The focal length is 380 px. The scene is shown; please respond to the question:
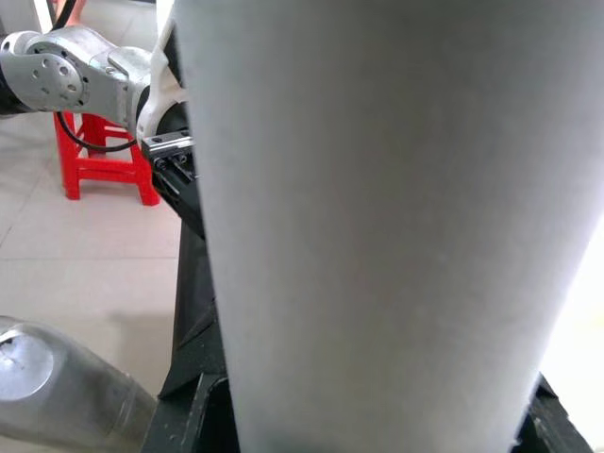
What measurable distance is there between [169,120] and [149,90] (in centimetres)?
3.4

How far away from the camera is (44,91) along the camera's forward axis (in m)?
0.290

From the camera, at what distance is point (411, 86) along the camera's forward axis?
42 mm

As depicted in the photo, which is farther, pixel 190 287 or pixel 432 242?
pixel 190 287

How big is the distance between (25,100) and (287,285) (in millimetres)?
339

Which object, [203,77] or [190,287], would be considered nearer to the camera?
[203,77]

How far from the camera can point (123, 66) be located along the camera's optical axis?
0.267 meters

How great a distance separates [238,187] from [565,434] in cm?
6.4

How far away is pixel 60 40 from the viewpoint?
27.6 cm

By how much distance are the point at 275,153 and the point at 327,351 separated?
0.091ft

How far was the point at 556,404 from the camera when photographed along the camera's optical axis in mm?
65

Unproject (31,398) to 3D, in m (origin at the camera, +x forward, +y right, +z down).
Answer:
(0.343, -0.240, 0.156)

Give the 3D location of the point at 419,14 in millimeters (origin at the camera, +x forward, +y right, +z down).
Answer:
(40, 12, -22)

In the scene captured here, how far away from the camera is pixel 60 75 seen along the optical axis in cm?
27.9

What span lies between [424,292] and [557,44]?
1.22 inches

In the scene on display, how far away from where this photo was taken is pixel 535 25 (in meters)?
0.040

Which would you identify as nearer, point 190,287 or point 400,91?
point 400,91

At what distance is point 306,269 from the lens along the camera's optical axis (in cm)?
4.9

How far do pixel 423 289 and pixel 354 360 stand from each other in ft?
0.047

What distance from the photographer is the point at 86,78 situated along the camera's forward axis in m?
0.281

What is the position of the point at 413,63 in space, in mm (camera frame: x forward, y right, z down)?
(41, 12, -17)
